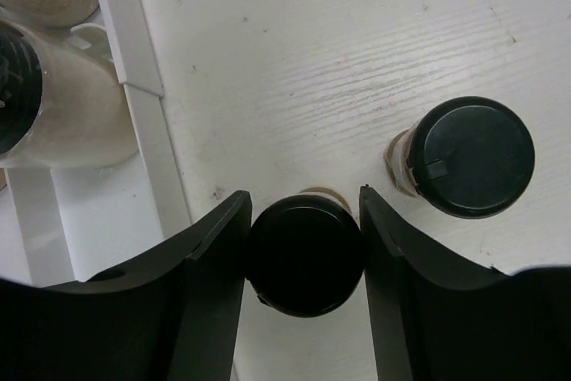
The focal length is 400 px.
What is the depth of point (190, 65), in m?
0.246
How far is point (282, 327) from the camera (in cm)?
23.1
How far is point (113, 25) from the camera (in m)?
0.205
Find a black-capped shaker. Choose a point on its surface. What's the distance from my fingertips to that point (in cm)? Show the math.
Where the fingertips would meet: at (305, 198), depth ≈ 14.9 cm
Black-capped shaker: at (304, 256), depth ≈ 12.7 cm
Forward = object depth − fingertip depth = 12.7 − 14.9 = -2.2 cm
Right of the fingertips ≈ 0.0 cm
Down from the fingertips ≈ 1.6 cm
Straight-line distance = √(forward² + right² + down²) = √((-2.2)² + 0.0² + 1.6²) = 2.7 cm
